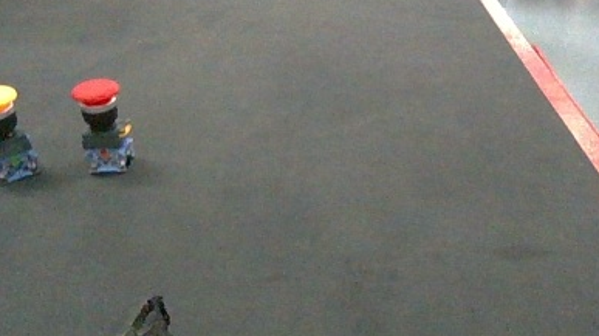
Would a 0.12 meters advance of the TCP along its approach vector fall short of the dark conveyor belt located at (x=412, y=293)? Yes
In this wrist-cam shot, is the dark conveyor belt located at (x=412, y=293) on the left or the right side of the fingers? Right
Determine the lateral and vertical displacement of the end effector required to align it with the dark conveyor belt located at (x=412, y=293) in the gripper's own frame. Right: 0.026 meters, then down: 0.215 meters
